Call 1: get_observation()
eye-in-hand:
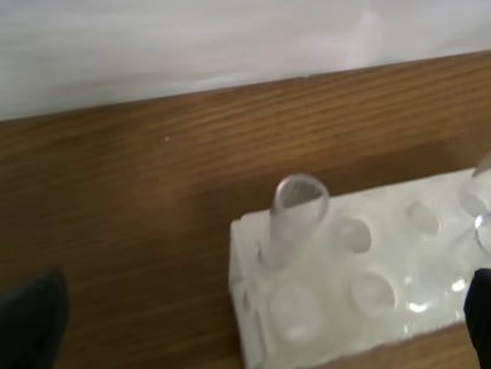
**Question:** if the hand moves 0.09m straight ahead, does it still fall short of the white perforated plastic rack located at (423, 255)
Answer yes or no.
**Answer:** No

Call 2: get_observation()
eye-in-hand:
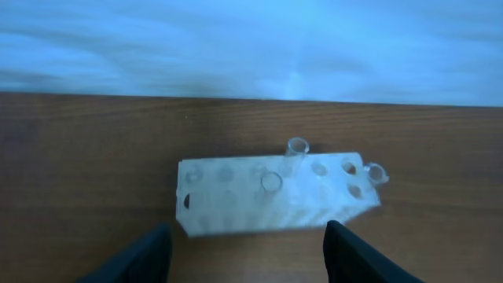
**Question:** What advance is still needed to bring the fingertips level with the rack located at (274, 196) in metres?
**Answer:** 0.115

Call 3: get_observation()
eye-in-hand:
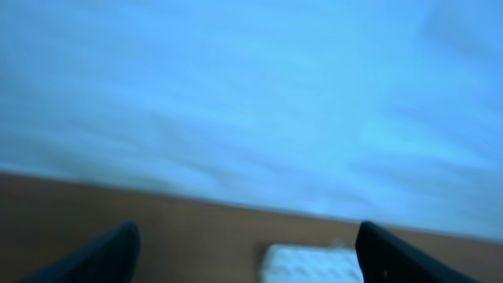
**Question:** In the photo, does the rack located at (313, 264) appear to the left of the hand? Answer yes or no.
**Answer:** No

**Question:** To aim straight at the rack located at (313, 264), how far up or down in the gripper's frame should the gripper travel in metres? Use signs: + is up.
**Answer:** -0.285

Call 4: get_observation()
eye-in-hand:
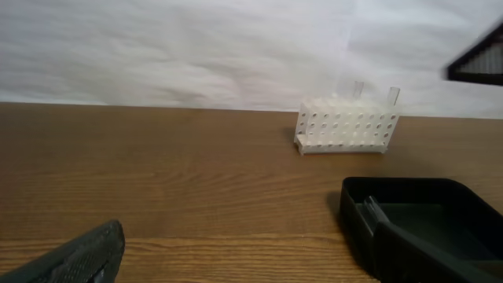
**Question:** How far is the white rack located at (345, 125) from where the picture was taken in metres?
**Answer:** 0.461

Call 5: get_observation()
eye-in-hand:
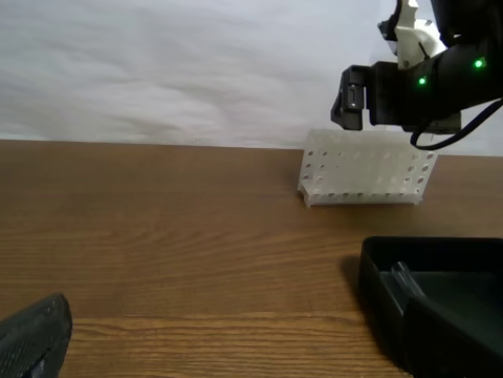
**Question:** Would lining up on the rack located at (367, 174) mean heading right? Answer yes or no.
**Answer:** Yes

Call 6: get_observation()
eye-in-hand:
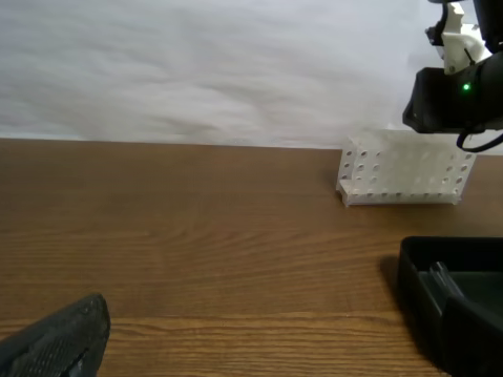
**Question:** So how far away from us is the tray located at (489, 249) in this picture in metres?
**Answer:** 0.361

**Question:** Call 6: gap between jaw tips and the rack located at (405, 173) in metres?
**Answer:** 0.416

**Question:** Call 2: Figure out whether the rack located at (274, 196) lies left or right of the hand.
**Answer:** right

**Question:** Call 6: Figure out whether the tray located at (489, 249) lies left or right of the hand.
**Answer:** right

